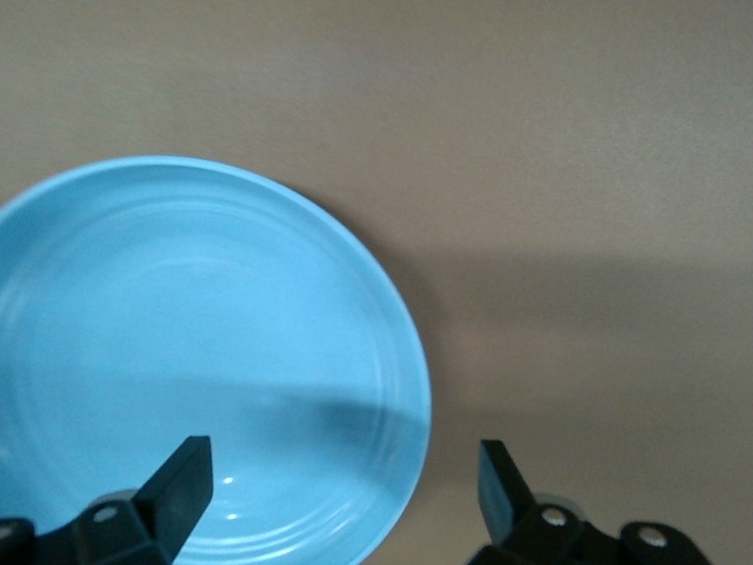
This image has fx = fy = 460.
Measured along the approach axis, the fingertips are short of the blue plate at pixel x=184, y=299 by 0.03m.
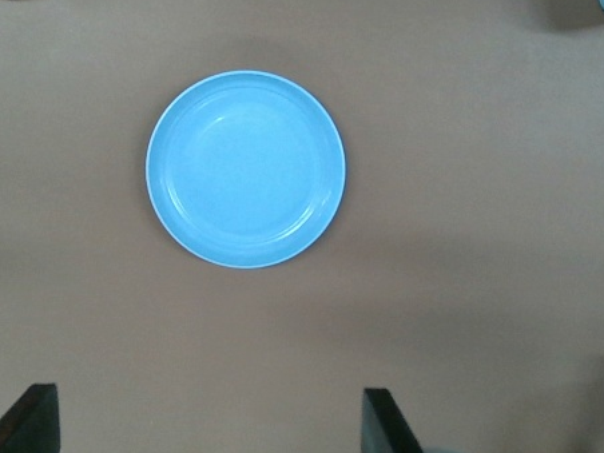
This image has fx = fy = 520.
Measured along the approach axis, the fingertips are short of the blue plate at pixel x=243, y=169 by 0.38m.
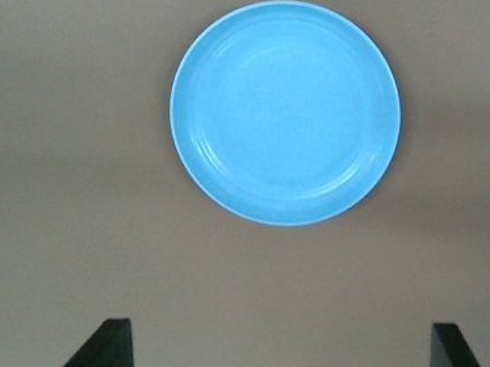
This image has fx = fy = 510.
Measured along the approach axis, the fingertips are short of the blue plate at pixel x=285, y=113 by 0.30m.
